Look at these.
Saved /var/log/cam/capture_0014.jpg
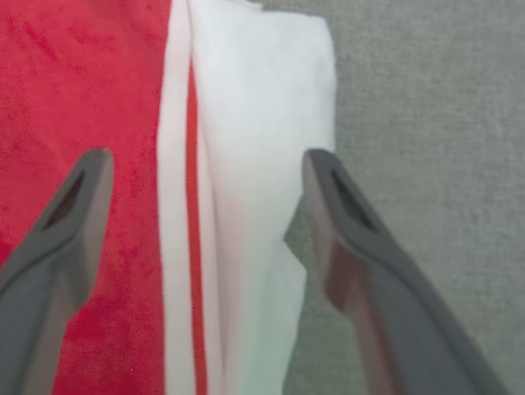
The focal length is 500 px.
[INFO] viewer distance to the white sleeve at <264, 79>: 5.8 inches.
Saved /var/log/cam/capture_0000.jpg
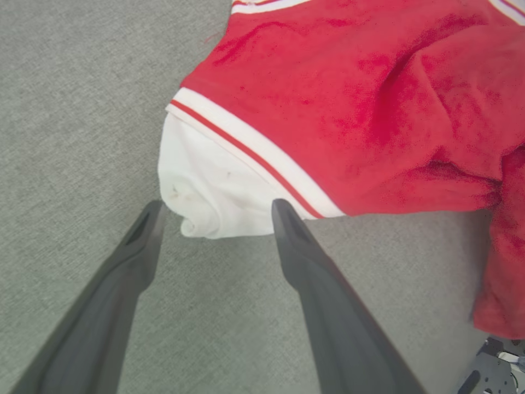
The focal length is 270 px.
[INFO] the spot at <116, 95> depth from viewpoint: 5.9 inches.
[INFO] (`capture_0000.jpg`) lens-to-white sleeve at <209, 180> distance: 5.5 inches.
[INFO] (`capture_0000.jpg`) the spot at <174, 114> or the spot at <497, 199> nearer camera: The spot at <174, 114>.
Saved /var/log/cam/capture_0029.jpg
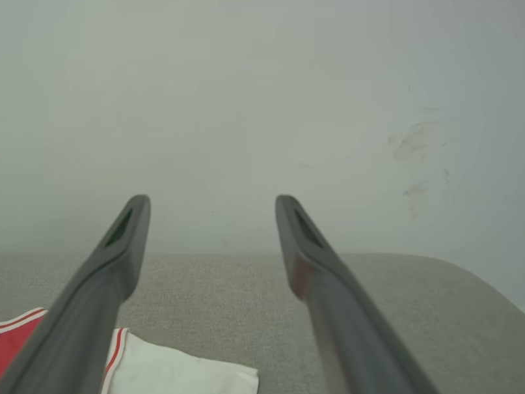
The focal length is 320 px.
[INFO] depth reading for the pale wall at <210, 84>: 20.3 inches.
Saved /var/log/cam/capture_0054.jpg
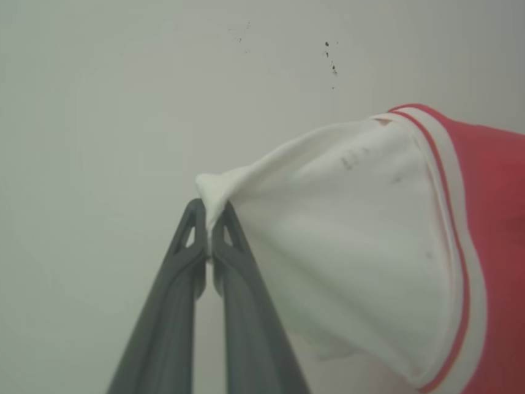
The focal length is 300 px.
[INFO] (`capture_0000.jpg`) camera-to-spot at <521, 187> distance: 6.3 inches.
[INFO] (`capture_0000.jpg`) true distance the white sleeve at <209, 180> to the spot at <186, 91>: 2.3 inches.
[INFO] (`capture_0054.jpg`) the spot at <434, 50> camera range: 13.4 inches.
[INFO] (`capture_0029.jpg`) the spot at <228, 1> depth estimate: 18.6 inches.
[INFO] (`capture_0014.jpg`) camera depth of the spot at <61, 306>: 3.1 inches.
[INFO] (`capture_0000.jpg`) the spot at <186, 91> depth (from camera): 6.1 inches.
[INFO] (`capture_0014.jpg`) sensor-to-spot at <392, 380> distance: 2.8 inches.
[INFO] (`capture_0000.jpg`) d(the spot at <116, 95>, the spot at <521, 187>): 9.5 inches.
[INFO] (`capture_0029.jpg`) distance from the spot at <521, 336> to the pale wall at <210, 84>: 19.6 inches.
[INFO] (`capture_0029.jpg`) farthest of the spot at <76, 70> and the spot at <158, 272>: The spot at <76, 70>.
